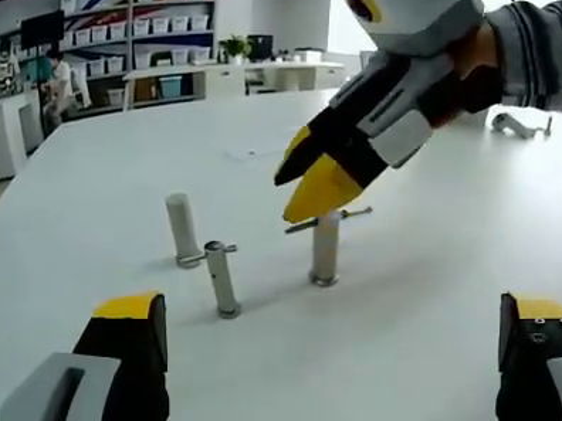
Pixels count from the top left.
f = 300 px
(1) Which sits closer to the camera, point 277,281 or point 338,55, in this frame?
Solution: point 277,281
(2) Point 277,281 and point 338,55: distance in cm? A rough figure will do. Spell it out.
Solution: four hundred thirty-six centimetres
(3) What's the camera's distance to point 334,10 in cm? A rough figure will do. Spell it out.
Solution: three hundred seventy-eight centimetres
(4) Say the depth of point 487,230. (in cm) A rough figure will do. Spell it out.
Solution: twenty-nine centimetres
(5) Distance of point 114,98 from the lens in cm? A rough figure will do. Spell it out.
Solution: four hundred fourteen centimetres
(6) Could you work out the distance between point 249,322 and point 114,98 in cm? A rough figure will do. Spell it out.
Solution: five hundred fourteen centimetres
